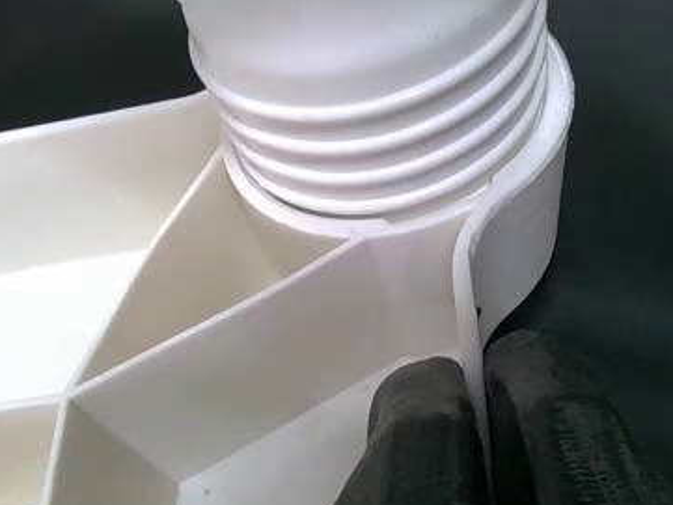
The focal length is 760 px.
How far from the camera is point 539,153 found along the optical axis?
11.4cm

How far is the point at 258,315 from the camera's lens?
12.0 cm

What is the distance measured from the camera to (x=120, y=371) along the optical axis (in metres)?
0.119

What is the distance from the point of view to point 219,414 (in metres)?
0.132

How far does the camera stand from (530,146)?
114 millimetres

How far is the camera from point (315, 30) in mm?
99

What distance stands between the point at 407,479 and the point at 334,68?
0.056m

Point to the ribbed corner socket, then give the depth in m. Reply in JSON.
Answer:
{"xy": [373, 81], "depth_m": 0.099}

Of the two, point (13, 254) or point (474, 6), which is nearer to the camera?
point (474, 6)

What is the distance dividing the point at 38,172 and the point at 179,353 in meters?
0.071

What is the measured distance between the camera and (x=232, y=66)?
10.7 centimetres

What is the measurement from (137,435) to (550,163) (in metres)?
0.081

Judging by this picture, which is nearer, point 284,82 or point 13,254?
point 284,82

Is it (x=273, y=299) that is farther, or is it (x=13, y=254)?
(x=13, y=254)

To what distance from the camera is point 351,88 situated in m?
0.100

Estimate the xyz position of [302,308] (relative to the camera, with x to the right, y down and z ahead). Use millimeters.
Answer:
(-5, 9, 121)

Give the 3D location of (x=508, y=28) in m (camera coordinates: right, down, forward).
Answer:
(0.023, -0.030, 0.102)
